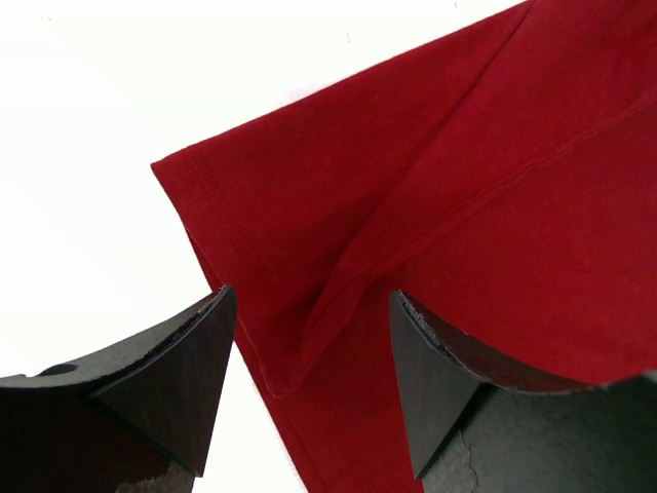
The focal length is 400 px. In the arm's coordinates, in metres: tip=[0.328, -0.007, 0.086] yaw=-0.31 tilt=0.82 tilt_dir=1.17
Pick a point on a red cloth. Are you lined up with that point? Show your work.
Red cloth: pixel (473, 175)
Spot straight below the gripper: (304, 272)
Offset right in the image ~ 0.092 m
Offset up in the image ~ 0.054 m
Image right, in the arm's axes = (cos(yaw), sin(yaw)) = (cos(-0.31), sin(-0.31)) = (0.952, -0.305)
Image up, in the arm's axes = (-sin(yaw), cos(yaw)) = (0.305, 0.952)
Move = offset right * image right + offset up * image up = 0.092 * (0.952, -0.305) + 0.054 * (0.305, 0.952) = (0.104, 0.023) m
New position = tip + move = (0.328, -0.007) + (0.104, 0.023) = (0.432, 0.016) m
Length of the move = sqrt(0.104**2 + 0.023**2) = 0.107 m
Lined up (within 0.02 m)? 0.107 >= 0.02, so no
